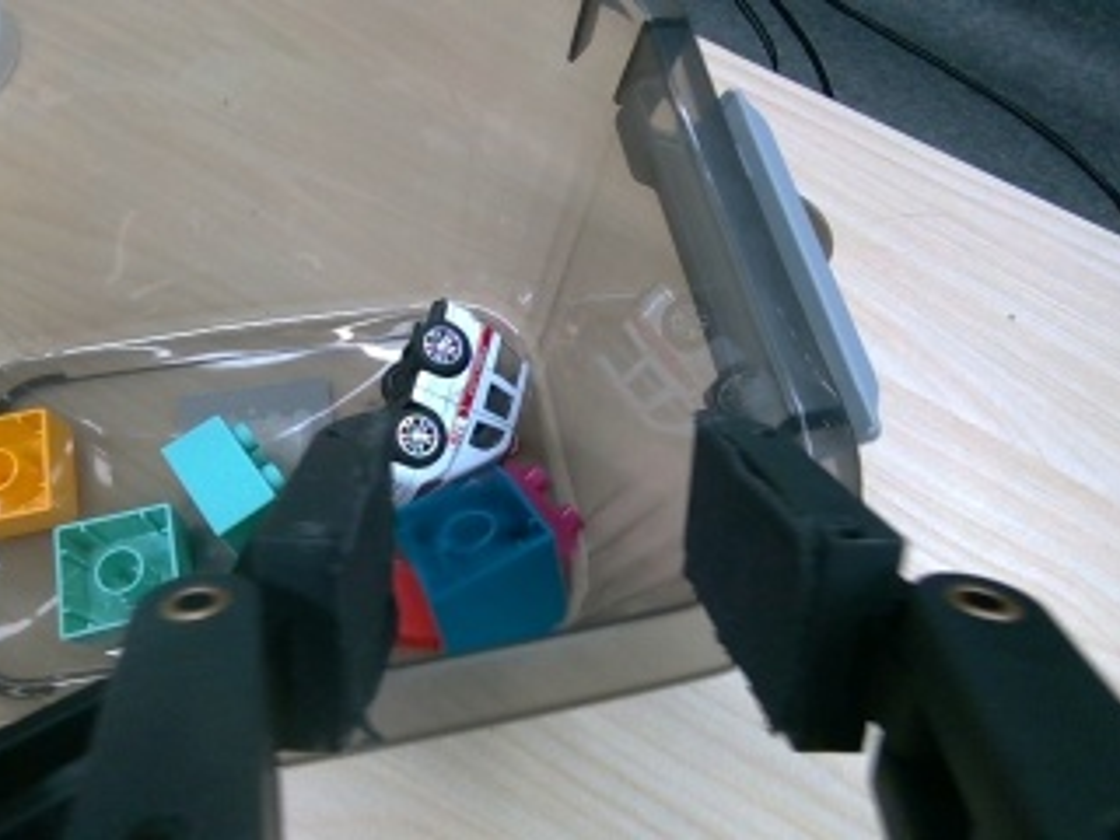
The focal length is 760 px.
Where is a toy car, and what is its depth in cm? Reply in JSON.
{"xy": [456, 376], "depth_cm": 21.8}
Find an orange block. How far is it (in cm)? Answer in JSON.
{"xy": [1, 456], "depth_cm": 22.2}
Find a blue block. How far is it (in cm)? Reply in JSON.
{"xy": [477, 537], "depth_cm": 20.8}
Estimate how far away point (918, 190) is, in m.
0.318
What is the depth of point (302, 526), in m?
0.077
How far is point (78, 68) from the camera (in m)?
0.315
